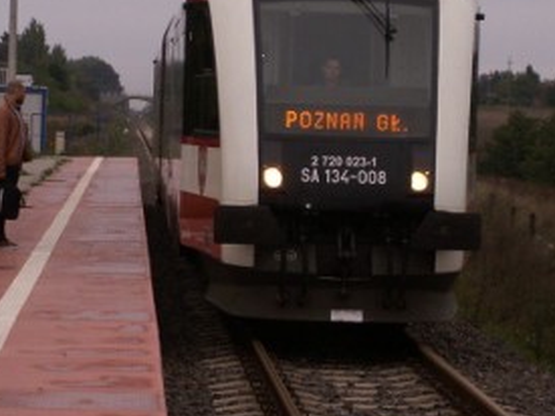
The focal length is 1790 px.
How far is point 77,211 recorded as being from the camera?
2679 centimetres

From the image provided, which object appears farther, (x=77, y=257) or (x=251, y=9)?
(x=77, y=257)

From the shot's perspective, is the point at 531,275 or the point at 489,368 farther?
the point at 531,275

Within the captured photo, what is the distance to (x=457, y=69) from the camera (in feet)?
44.6

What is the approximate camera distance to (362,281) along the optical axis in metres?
13.4

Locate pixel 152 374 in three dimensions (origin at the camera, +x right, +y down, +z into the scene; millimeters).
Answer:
(-745, 989, 10686)

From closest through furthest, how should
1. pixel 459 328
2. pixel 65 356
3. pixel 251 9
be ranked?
pixel 65 356 → pixel 251 9 → pixel 459 328

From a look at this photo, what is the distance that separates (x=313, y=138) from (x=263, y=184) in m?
0.52

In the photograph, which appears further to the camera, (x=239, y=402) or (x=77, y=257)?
(x=77, y=257)

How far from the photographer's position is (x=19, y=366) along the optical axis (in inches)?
425

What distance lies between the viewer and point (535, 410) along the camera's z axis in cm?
1204

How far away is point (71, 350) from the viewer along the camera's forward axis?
11.6 metres

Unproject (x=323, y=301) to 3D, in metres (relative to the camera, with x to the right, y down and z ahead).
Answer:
(0.34, 0.70, 13.40)

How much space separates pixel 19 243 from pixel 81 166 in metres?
26.5

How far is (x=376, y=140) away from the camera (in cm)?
1331

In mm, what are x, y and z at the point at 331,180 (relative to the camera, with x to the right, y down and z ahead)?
(399, -201, 13156)

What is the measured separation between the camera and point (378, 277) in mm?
13315

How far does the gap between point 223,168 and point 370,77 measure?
4.44 ft

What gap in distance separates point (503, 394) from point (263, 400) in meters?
1.84

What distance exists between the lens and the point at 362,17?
13702 mm

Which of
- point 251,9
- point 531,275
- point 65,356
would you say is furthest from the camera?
point 531,275

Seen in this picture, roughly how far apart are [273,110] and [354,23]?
100cm

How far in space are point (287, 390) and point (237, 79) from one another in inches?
102
